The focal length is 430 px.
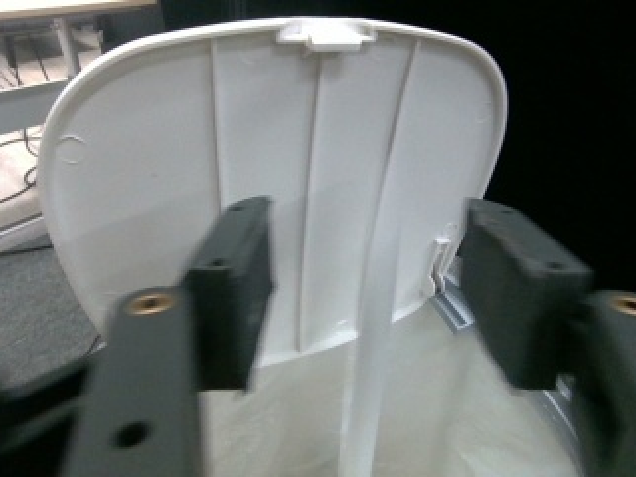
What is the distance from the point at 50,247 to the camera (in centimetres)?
149.7

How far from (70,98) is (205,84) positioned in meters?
0.034

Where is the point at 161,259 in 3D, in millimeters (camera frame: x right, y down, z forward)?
(-54, 7, 153)

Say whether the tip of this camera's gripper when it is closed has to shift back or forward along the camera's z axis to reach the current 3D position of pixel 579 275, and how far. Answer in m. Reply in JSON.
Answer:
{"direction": "back", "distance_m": 0.036}

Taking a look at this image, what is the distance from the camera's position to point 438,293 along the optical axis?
0.728 ft

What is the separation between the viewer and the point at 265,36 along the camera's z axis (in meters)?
0.121

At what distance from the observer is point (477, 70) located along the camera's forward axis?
149 millimetres

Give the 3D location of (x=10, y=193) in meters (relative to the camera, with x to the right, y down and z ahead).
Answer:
(-1.182, -0.173, 1.717)

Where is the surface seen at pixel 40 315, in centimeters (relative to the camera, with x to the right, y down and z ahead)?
(-79.3, 22.0, 127.2)

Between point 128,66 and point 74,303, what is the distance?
1396 millimetres

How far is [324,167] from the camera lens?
15.6 cm

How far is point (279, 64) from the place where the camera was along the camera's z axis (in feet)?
0.419

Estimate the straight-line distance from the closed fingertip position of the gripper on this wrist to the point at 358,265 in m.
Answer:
0.086

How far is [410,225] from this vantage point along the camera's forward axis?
0.193m

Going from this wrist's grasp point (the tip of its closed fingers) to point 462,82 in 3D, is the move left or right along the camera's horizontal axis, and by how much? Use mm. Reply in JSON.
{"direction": "right", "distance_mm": 36}

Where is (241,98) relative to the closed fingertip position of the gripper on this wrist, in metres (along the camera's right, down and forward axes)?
(-0.038, -0.044, 0.019)

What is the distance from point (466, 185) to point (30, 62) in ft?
9.099

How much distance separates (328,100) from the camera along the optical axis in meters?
0.140

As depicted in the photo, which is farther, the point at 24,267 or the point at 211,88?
the point at 24,267

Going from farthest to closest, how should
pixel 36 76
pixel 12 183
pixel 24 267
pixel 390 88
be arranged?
pixel 36 76, pixel 12 183, pixel 24 267, pixel 390 88

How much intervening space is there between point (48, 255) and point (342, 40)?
1.613 m

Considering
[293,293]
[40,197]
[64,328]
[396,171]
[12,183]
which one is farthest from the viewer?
[12,183]

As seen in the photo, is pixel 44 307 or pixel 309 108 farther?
pixel 44 307

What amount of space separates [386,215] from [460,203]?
0.118 feet

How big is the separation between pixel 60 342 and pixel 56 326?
0.066m

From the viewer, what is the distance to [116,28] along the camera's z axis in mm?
1614
